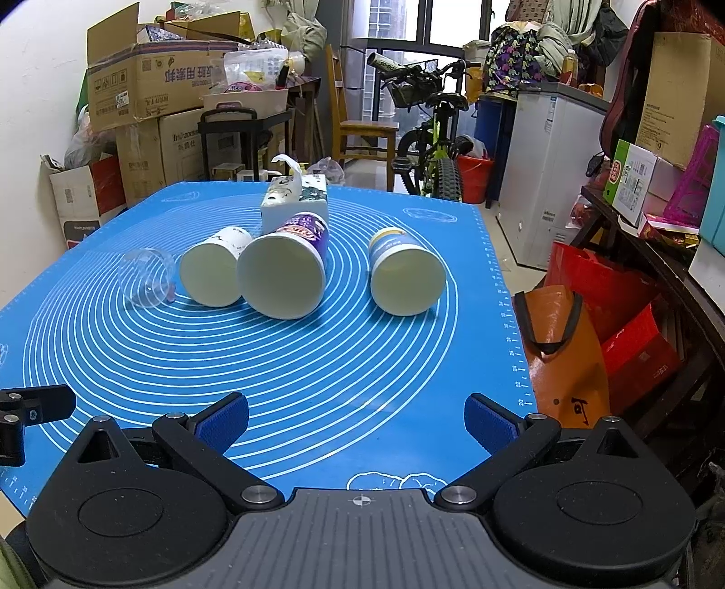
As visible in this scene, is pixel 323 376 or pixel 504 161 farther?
pixel 504 161

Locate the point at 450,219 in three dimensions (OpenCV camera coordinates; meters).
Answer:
(0.143, -0.162, 0.525)

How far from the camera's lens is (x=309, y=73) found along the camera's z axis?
142.2 centimetres

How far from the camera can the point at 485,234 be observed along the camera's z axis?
1.620ft

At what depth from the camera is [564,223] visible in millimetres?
1172

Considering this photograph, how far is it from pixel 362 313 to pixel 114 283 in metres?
0.312

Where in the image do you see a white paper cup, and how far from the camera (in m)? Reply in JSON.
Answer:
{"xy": [215, 267], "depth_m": 0.290}

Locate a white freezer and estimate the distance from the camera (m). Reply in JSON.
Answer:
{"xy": [553, 172], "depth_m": 1.079}

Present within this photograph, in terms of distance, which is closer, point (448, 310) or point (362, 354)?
point (362, 354)

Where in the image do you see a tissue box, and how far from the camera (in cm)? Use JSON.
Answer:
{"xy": [297, 204], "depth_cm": 41.1}

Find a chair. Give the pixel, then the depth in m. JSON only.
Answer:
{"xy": [363, 127], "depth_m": 1.670}

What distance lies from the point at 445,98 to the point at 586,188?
1.938 ft

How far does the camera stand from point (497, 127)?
65.84 inches

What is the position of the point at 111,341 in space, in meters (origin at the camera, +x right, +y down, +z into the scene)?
(-0.244, 0.022, 0.262)

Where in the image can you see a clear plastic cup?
[147,279]

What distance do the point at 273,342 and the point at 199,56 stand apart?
0.986 m

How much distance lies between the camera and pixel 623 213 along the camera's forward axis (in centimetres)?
69.4

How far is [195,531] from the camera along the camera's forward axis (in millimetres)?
43

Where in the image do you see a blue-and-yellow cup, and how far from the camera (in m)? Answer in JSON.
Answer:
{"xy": [403, 274], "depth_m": 0.293}

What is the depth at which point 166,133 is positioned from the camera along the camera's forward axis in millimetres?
721

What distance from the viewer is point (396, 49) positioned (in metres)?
2.197

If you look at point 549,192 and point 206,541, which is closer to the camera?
point 206,541

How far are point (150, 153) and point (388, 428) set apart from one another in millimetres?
985
